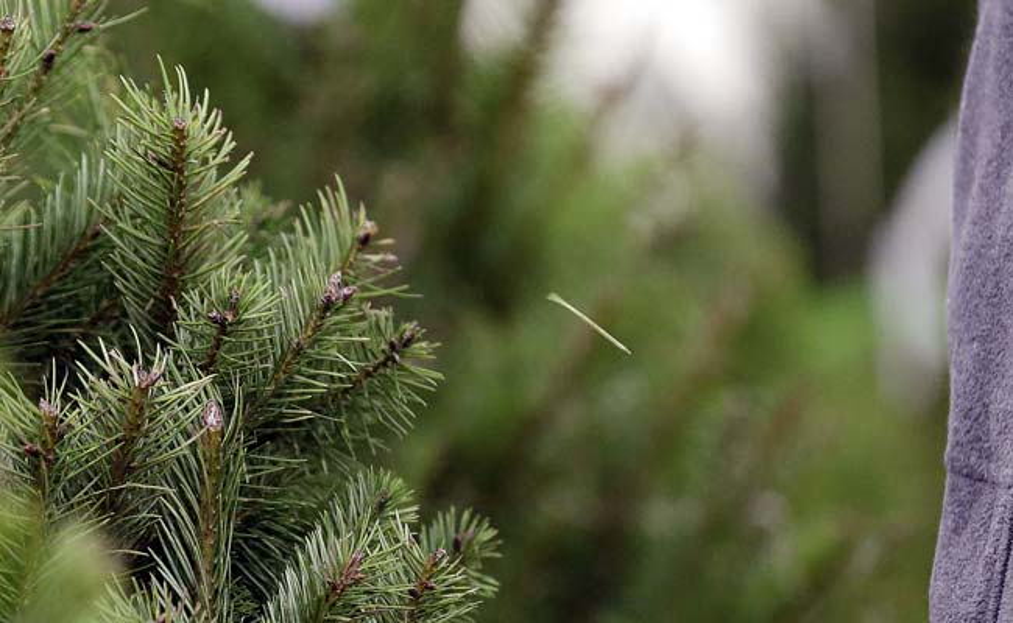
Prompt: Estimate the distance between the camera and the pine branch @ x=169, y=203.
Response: ~48.3cm.

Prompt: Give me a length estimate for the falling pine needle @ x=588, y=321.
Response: ~3.1cm.

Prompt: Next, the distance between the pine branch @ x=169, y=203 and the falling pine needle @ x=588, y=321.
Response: ~13.0cm.

